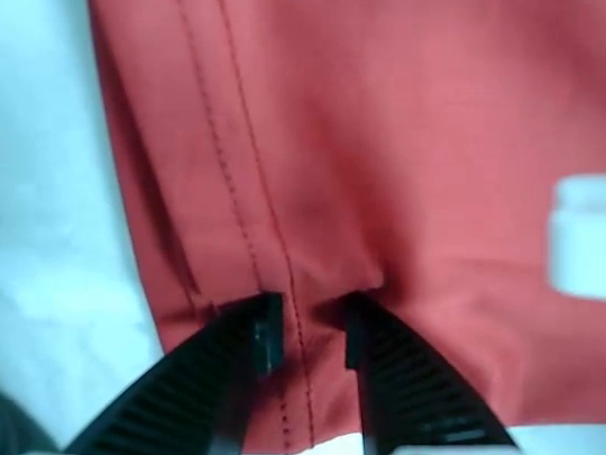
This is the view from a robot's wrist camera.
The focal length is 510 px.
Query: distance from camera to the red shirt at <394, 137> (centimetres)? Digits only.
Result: 10.7
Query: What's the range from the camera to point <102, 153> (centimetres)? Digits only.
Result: 10.2
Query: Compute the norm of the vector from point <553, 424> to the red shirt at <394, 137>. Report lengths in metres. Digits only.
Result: 0.104
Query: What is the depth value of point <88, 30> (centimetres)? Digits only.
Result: 9.1
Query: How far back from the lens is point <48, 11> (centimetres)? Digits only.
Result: 8.9
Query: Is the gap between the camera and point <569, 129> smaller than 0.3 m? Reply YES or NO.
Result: YES
